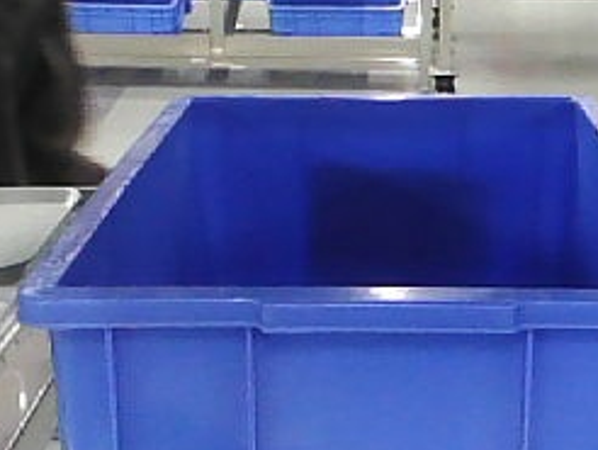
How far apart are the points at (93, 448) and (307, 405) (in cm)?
10.9
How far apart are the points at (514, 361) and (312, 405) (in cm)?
10.2
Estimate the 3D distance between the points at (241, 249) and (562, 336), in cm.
50.8
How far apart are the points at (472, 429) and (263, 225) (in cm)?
47.0
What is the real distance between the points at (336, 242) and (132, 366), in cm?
46.3
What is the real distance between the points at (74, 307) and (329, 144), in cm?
47.8
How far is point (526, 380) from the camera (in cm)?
58.9
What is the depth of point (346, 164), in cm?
101.8
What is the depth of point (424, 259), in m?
1.039
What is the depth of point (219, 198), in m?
1.021
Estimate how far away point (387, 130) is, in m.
1.008
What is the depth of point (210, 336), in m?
0.579
